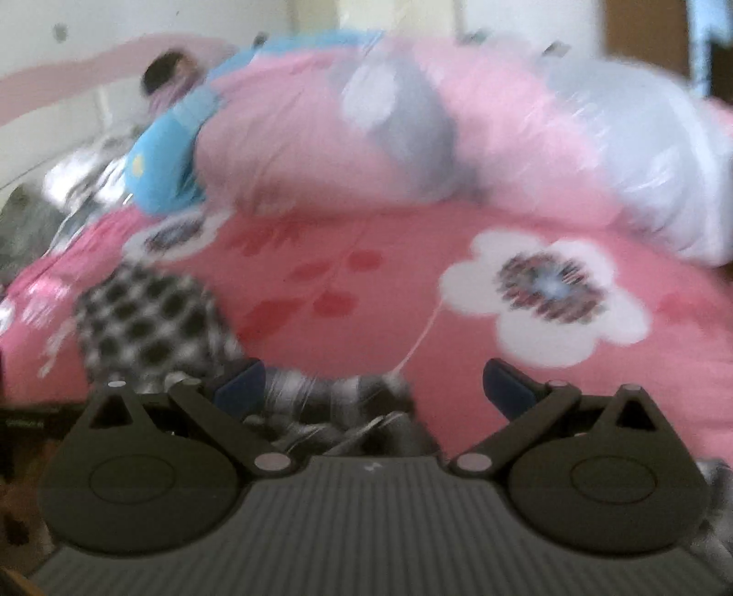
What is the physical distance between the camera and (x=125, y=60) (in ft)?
2.773

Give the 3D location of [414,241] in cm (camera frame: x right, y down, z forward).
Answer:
(5.7, -5.3, 45.1)

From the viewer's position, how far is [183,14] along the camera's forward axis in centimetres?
104.3

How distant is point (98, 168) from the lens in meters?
0.700

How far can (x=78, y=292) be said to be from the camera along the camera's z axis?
1.362 feet

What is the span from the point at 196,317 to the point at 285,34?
7.115ft

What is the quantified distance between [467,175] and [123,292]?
0.529 m

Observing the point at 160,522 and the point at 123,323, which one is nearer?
the point at 160,522

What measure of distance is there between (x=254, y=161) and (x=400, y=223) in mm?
242

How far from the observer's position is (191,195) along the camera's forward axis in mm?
613

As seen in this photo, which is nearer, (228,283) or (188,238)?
(228,283)

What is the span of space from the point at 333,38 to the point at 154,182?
597 millimetres

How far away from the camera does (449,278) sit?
15.07 inches

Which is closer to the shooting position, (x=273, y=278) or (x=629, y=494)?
(x=629, y=494)

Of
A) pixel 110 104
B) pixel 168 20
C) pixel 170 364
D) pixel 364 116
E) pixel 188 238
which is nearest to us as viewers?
pixel 170 364

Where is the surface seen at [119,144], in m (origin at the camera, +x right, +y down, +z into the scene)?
(-0.804, -0.439, 0.818)

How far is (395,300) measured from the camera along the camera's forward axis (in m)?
0.362

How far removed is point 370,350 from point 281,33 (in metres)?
2.224

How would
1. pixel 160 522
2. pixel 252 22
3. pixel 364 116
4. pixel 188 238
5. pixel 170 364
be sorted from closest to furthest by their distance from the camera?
pixel 160 522, pixel 170 364, pixel 364 116, pixel 188 238, pixel 252 22

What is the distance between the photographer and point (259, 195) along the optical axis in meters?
0.526

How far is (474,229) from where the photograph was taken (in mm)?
461

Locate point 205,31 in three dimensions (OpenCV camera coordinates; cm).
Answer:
(-81.1, -121.8, 119.9)

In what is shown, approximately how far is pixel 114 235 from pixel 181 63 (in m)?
0.758
